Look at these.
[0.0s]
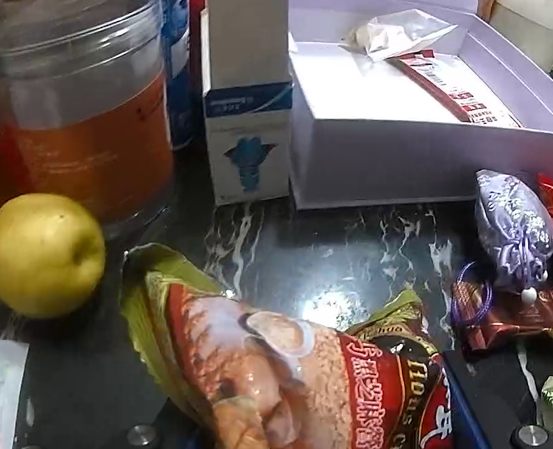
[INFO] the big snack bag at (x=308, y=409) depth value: 6.2 cm.
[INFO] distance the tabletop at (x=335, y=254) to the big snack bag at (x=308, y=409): 14.2 cm.
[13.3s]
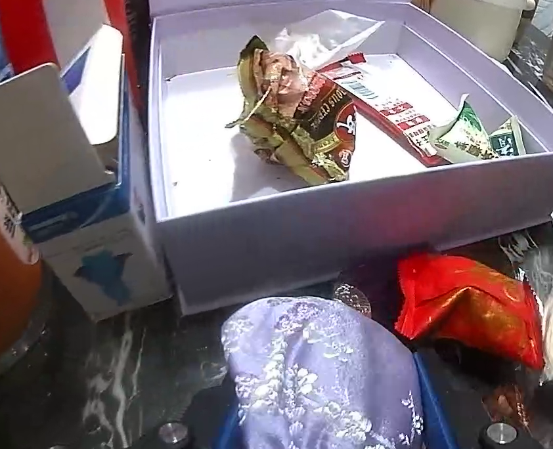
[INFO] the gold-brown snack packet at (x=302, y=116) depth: 19.6 cm.
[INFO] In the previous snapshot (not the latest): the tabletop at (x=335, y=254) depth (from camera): 20.1 cm.
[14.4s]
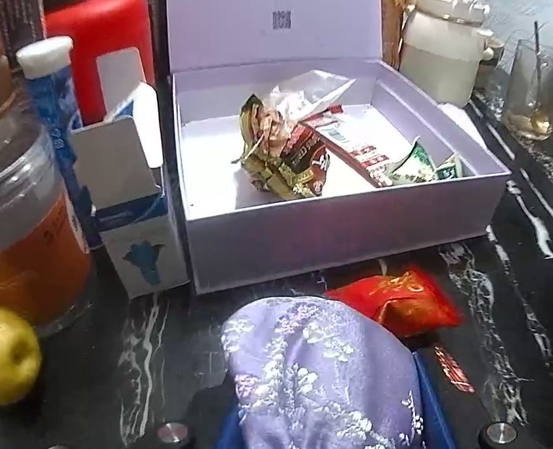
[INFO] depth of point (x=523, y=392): 18.6 cm.
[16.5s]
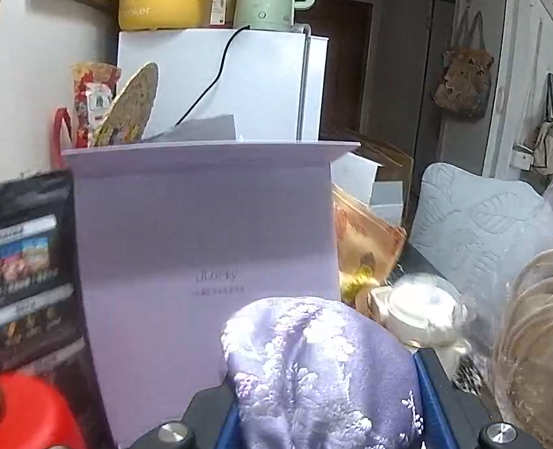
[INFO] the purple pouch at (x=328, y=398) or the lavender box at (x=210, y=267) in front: The purple pouch.
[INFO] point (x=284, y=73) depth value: 92.7 cm.
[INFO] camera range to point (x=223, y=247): 32.7 cm.
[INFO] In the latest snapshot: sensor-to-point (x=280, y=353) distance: 9.1 cm.
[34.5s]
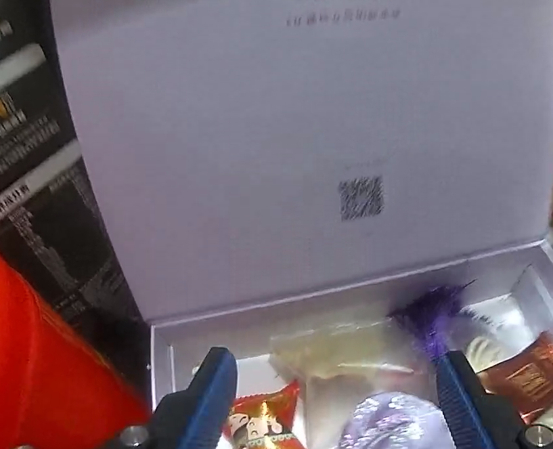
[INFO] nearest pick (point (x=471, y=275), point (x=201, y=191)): Point (x=201, y=191).
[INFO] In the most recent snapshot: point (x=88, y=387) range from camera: 14.0 cm.
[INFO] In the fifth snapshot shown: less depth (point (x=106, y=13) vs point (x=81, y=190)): Point (x=106, y=13).
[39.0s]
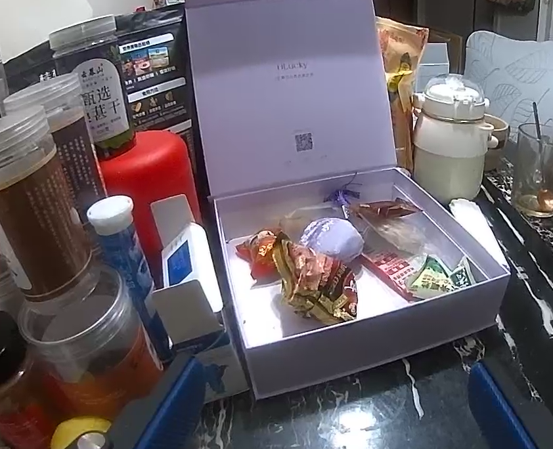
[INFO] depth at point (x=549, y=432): 6.6 cm.
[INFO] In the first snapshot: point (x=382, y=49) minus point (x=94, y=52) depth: 18.3 cm.
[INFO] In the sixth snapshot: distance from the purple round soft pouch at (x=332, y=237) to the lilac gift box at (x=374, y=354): 13.0 cm.
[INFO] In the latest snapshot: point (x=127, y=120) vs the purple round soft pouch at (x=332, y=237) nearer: Point (x=127, y=120).
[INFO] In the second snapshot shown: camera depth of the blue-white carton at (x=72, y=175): 11.5 cm.
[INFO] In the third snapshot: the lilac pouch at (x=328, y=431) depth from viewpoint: 7.8 cm.
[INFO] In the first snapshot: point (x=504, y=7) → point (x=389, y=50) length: 17.6 cm.
